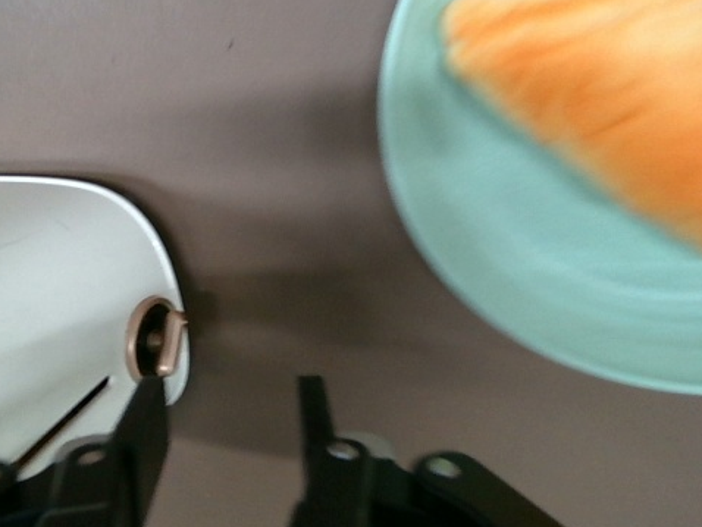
(1) What lateral correction lines the TCP up with the bread at pixel (604, 50) in millimeters?
Solution: right: 103 millimetres
(2) find the forward offset of the bread at pixel (604, 50) from the fingertips along the gripper's pointing direction
Answer in millimeters.
Solution: 16 millimetres
(3) In the picture from the camera on the wrist, what's the up/down difference between the bread at pixel (604, 50) and the gripper's direction line in millimeters?
Solution: up: 96 millimetres
